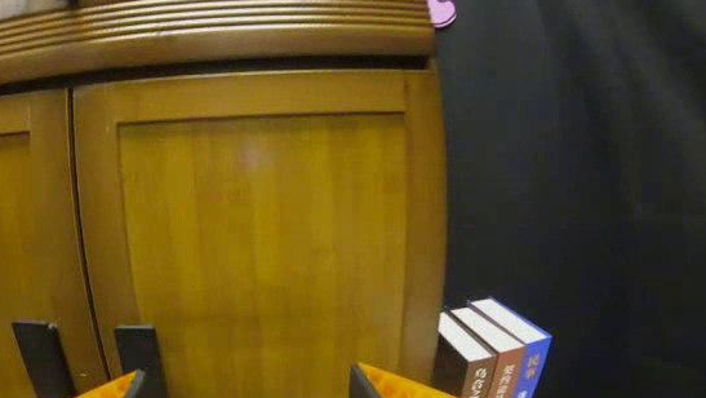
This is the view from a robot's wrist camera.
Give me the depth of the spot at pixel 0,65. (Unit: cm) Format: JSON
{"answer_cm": 20.3}

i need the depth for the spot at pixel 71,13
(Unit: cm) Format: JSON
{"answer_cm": 21.9}

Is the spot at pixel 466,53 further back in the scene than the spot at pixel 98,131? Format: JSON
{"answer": true}

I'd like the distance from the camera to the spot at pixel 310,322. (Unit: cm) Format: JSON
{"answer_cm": 31.1}

